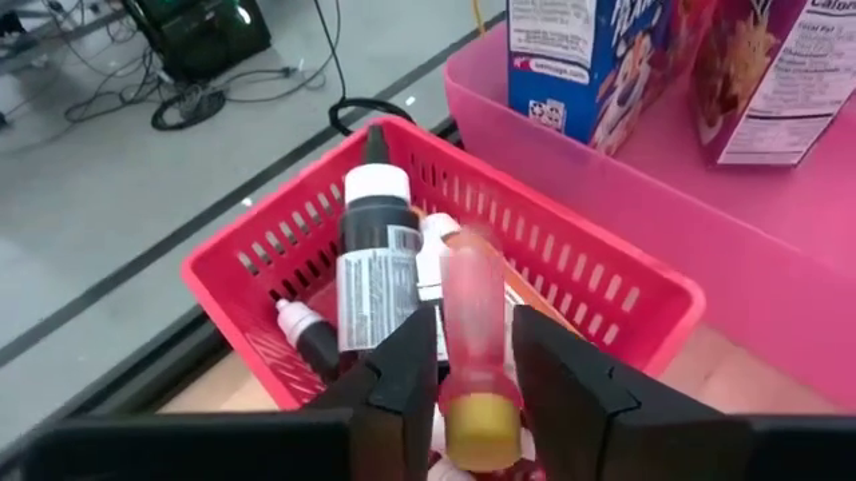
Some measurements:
[request] What's the distance to the red basket @ (629, 289) from the camera position? A rough figure will do.
[reply] around 6 in
[request] What direction, left or right, puts the gripper in line with the red basket @ (629, 289)?
[reply] right
[request] Estimate depth: the pinkish bottle @ (470, 333). A rough figure will do.
[reply] around 4 in
